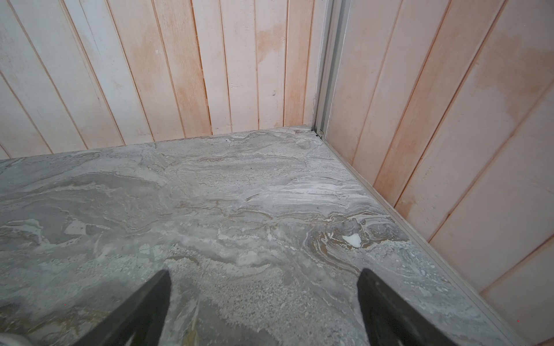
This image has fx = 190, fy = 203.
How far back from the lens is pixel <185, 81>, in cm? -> Pixel <185, 81> sits about 41.9 centimetres away.
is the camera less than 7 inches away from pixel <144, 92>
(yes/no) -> no
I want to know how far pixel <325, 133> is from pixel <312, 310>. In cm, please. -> Roughly 41.6 centimetres in a straight line.
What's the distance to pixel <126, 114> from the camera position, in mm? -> That's 425 millimetres.
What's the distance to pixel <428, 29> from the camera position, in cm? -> Roughly 25.5 centimetres.
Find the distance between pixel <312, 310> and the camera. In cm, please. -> About 18.2 centimetres.
